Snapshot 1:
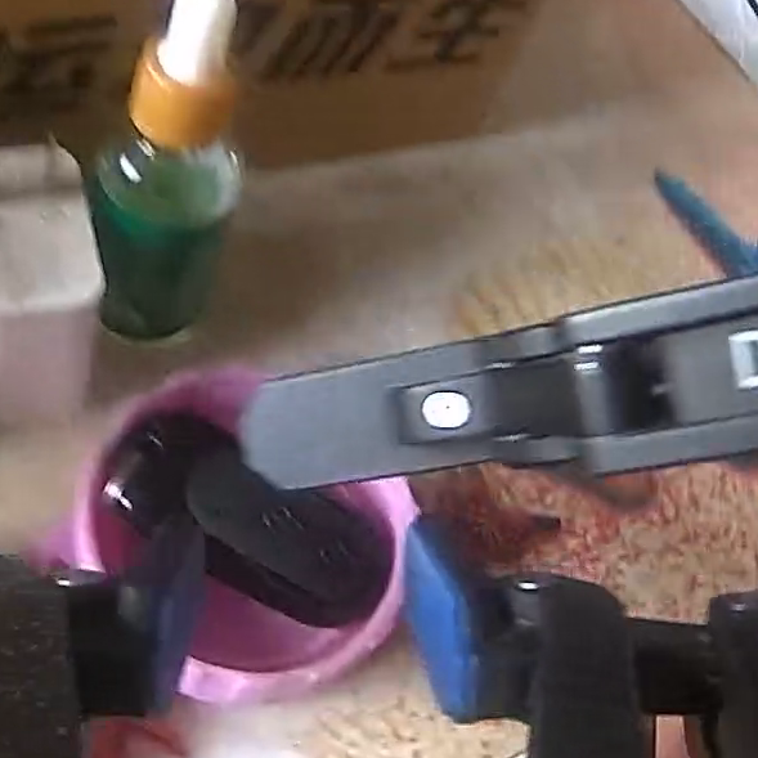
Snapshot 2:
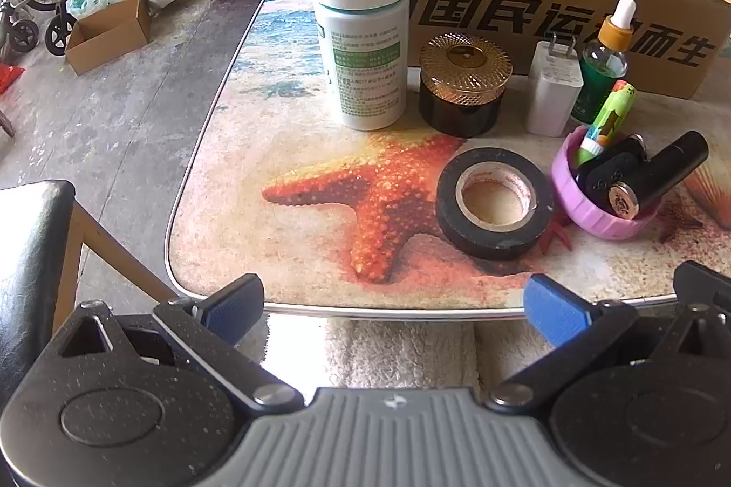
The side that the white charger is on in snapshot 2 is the right.
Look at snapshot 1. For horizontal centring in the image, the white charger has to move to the right.
